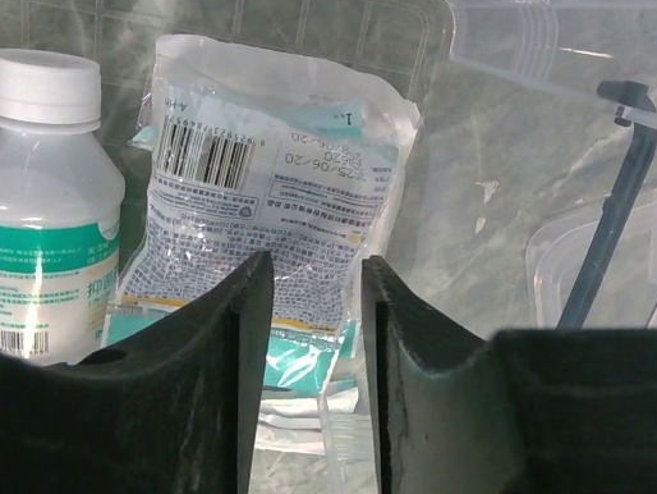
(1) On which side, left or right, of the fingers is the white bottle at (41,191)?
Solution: Left, I think.
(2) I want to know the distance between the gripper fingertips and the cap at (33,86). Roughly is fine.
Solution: Around 94 millimetres to the cap at (33,86).
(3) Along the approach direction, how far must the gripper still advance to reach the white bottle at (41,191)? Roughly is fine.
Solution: The white bottle at (41,191) is 10 millimetres ahead.
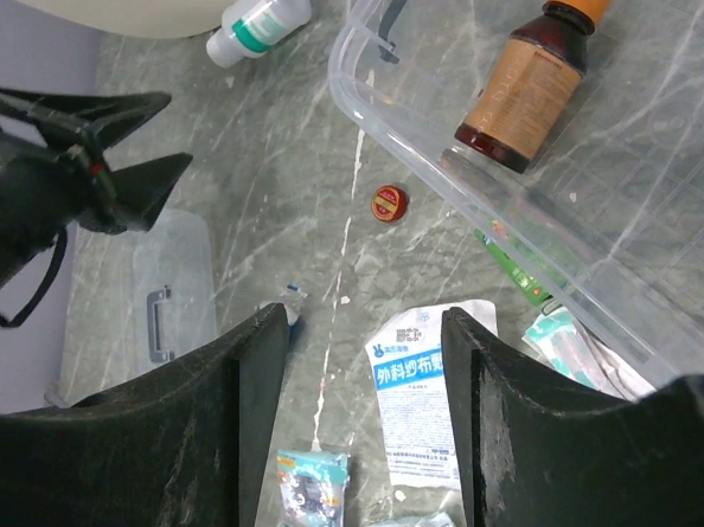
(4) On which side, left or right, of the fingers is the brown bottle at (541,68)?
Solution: Right, I think.
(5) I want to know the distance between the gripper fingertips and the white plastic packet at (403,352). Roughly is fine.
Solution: Around 160 millimetres to the white plastic packet at (403,352).
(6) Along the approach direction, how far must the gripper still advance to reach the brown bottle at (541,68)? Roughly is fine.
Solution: The brown bottle at (541,68) is 137 millimetres ahead.
